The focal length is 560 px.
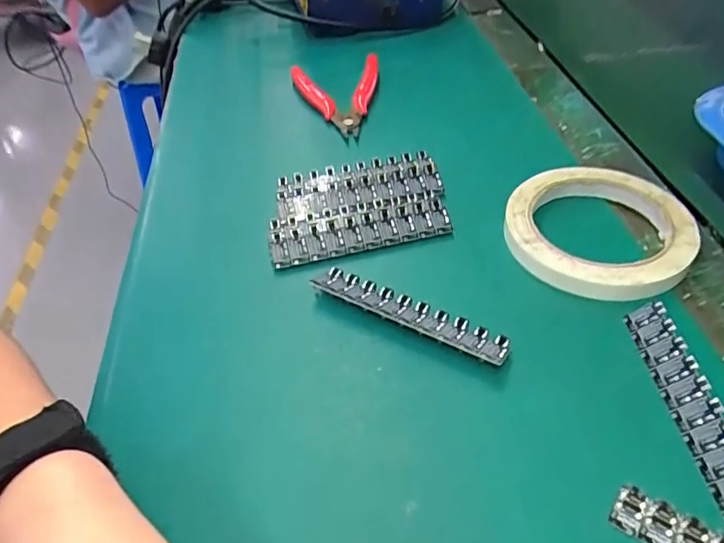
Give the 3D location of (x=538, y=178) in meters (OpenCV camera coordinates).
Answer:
(0.112, -0.059, 0.353)

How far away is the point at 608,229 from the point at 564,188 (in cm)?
3.9

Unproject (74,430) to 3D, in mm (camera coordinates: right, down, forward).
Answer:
(-97, 53, 186)

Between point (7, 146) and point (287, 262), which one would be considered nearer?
point (287, 262)

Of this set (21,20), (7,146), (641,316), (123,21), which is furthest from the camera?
(7,146)

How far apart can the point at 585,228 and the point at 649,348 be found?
93 millimetres

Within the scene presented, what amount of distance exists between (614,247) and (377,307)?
0.149 meters

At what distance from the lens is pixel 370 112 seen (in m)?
0.455

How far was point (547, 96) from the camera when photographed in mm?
464

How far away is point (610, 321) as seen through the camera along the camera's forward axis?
28.5 centimetres

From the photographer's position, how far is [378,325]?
0.948 feet

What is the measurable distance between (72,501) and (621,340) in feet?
0.800

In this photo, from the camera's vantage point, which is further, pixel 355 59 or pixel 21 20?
pixel 21 20

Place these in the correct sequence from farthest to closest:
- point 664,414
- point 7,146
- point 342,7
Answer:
point 7,146 → point 342,7 → point 664,414

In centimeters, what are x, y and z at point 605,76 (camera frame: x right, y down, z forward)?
(22.3, -17.8, 50.7)

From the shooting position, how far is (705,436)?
0.231 meters

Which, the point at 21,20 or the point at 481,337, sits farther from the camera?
the point at 21,20

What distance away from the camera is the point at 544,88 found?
0.475 metres

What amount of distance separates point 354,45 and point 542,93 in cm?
20.3

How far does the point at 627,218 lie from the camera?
34.1 cm

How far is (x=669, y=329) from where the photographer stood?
265 mm

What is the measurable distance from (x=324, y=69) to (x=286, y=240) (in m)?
0.305

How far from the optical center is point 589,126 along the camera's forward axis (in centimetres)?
42.3
